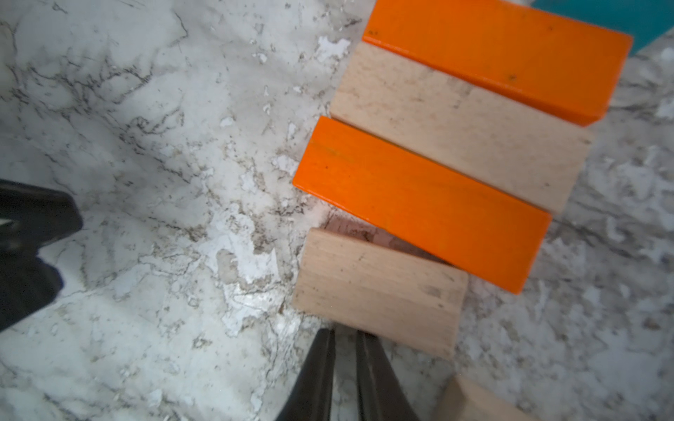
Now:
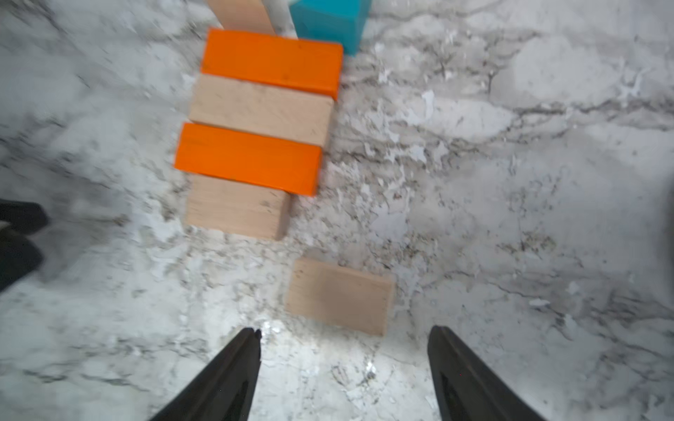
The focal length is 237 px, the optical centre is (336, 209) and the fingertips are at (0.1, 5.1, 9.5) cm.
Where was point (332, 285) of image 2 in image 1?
out of view
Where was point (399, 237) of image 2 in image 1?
[639, 396]
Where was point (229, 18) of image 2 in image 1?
out of view
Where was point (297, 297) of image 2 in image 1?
out of view
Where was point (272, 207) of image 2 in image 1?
[445, 300]
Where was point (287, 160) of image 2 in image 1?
[487, 223]
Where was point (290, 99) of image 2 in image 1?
[513, 119]
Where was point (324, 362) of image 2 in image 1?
out of view
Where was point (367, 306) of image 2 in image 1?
out of view
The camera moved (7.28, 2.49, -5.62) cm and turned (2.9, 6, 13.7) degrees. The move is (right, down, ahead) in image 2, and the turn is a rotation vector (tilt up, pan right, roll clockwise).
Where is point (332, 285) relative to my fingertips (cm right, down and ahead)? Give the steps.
Same point in image 1: out of view, so can't triangulate
Estimated depth ≈ 13.5 cm
Right of the camera ≈ -0.2 cm
Down from the camera ≈ 4.0 cm
From the fingertips = (right, down, depth) - fingertips = (-0.2, 4.0, 13.5) - (0.1, 5.1, 9.5) = (-0.3, -1.1, 4.0) cm
Between the fingers? no
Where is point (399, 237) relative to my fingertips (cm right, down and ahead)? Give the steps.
Same point in image 1: (639, 396)
Lens distortion: small
Corrected for the turn = (639, 396) rotated by (-2.9, -6, -13.7) degrees = (621, 323)
Disparity in x = 621 - 399 = 222 px
Pixels from centre = 621 - 336 = 285 px
Depth = (focal length · move right - pixels from centre · move ahead) / disparity = (237 · 7.28 - 285 · (-5.62)) / 222 = (1725.36 - (-1601.7)) / 222 = 3327.06 / 222 = 15.0 cm
Right of the camera ≈ 4.0 cm
Down from the camera ≈ 1.6 cm
From the fingertips = (right, down, depth) - fingertips = (4.0, 1.6, 15.0) - (0.1, 5.1, 9.5) = (3.9, -3.5, 5.5) cm
Between the fingers? no
